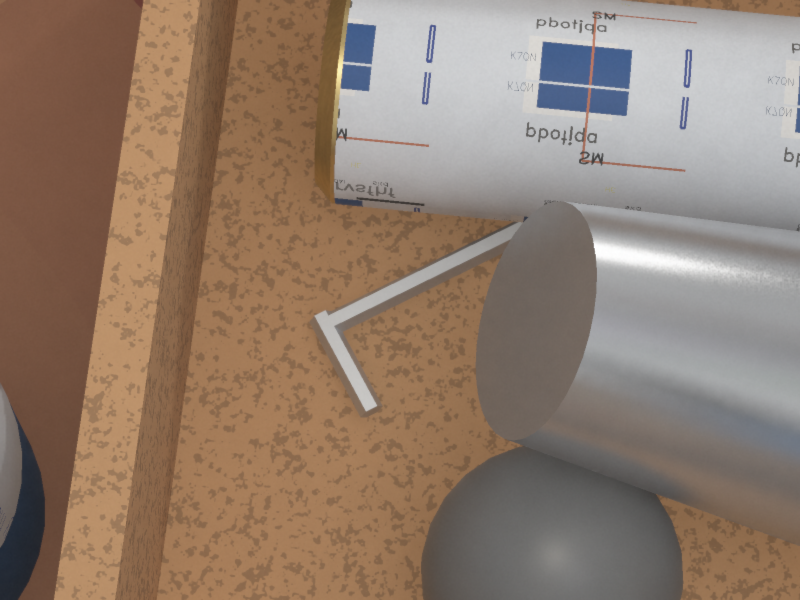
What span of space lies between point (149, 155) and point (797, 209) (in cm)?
14.5

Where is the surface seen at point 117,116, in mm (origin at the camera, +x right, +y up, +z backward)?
(-69, 45, -612)

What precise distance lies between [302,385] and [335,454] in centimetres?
1.9

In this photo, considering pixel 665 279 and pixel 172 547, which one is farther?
pixel 172 547

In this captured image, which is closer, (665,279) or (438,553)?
(665,279)

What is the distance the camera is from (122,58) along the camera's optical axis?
617 mm

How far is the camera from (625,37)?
1.828ft

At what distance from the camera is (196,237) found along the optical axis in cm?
57.8

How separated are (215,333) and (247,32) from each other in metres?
0.078

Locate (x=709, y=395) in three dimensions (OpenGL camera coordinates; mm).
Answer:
(62, -19, -497)

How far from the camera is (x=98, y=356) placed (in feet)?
1.685

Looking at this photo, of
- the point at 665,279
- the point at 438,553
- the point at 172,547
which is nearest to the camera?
the point at 665,279

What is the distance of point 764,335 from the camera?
0.500 metres

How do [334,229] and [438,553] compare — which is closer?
[438,553]

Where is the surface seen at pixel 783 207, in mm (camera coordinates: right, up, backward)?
(86, 21, -558)

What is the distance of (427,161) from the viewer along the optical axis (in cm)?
55.8

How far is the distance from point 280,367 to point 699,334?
128 mm

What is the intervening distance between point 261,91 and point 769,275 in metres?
0.158

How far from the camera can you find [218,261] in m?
0.597

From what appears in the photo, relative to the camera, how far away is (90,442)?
0.508 metres

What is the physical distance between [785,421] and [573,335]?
0.155 ft

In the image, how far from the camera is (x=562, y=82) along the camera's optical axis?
553mm

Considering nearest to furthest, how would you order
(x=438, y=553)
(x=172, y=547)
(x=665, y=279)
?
(x=665, y=279), (x=438, y=553), (x=172, y=547)
